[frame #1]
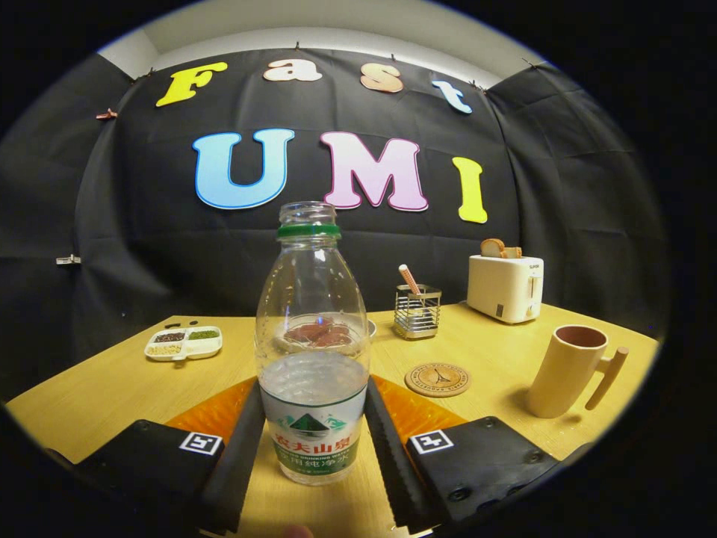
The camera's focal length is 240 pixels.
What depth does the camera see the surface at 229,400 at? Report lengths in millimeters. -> The distance from the camera to the surface at 229,400 comes out to 95 mm.
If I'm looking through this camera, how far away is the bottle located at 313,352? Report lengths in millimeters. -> The photo places the bottle located at 313,352 at a depth of 100 mm.
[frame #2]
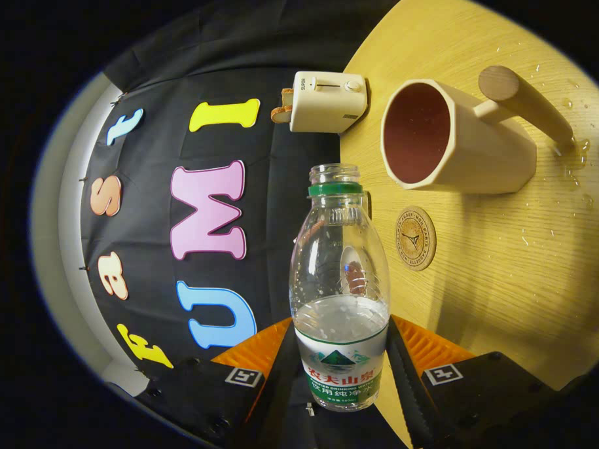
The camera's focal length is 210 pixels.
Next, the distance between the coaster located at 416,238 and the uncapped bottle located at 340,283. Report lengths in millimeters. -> From the coaster located at 416,238 to the uncapped bottle located at 340,283 it is 199 mm.
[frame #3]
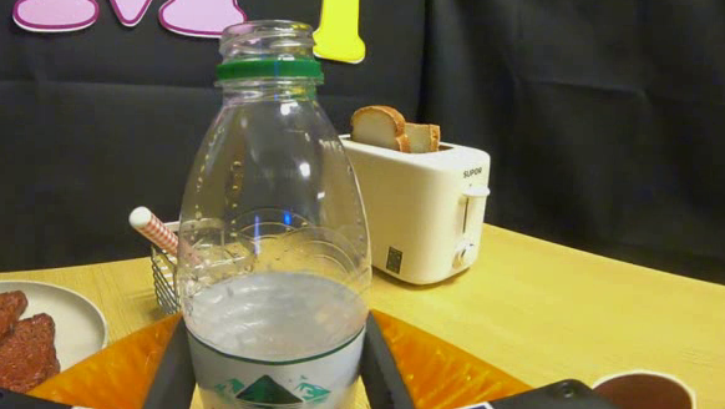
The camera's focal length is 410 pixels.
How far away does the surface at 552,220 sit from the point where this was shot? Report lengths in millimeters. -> The camera depth at the surface at 552,220 is 938 mm.
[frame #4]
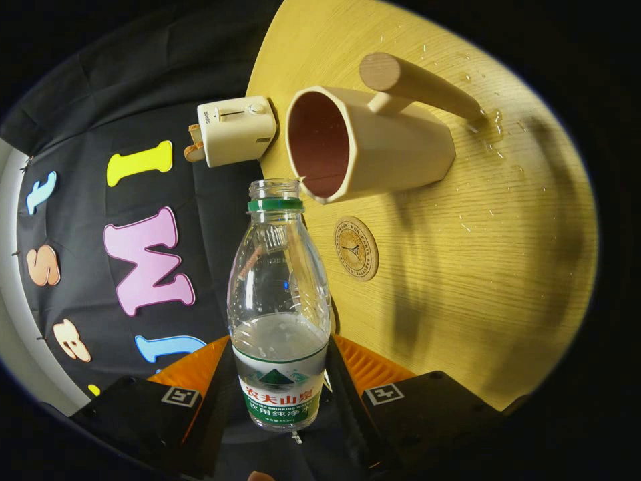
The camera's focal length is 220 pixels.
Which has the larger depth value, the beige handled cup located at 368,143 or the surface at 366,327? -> Of the pair the beige handled cup located at 368,143 and the surface at 366,327, the one farther out is the surface at 366,327.
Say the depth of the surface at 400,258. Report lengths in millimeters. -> In camera coordinates, the surface at 400,258 has a depth of 223 mm.
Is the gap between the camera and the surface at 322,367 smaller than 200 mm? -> yes
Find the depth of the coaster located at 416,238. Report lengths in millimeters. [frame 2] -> Measured from the camera, the coaster located at 416,238 is 250 mm away.
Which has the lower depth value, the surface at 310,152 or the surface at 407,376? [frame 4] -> Comparing the surface at 310,152 with the surface at 407,376, the nearer to the camera is the surface at 407,376.
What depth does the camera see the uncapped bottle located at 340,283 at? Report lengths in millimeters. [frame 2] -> The camera is separated from the uncapped bottle located at 340,283 by 101 mm.
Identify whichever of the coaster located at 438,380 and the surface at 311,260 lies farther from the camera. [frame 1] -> In terms of distance to the camera, between the coaster located at 438,380 and the surface at 311,260 the larger belongs to the coaster located at 438,380.
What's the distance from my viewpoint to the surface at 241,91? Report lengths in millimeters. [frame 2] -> The surface at 241,91 lies at roughly 706 mm from the camera.
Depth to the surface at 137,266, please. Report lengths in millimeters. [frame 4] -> The surface at 137,266 is at a depth of 511 mm.
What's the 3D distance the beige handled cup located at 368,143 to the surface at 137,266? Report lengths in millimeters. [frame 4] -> The direct distance between the beige handled cup located at 368,143 and the surface at 137,266 works out to 744 mm.
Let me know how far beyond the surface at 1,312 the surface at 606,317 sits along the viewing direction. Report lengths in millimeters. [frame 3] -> The camera's distance to the surface at 606,317 is greater than its distance to the surface at 1,312 by 147 mm.
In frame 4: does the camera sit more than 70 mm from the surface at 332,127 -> yes
